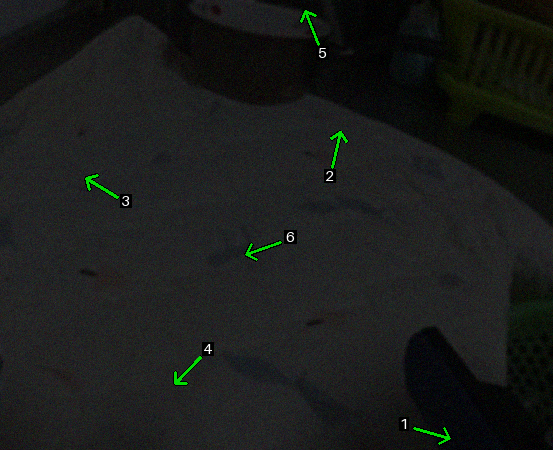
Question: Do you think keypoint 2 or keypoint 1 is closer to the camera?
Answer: Keypoint 1

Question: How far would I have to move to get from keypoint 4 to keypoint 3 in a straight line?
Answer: Around 23.7 centimeters

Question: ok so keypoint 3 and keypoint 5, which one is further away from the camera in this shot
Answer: Keypoint 5

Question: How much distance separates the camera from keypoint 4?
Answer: Around 31.9 centimeters

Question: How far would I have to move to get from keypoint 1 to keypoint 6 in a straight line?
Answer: Around 32.9 centimeters

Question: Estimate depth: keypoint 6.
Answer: Around 41.8 centimeters

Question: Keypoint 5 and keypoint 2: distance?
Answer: Around 26.0 centimeters

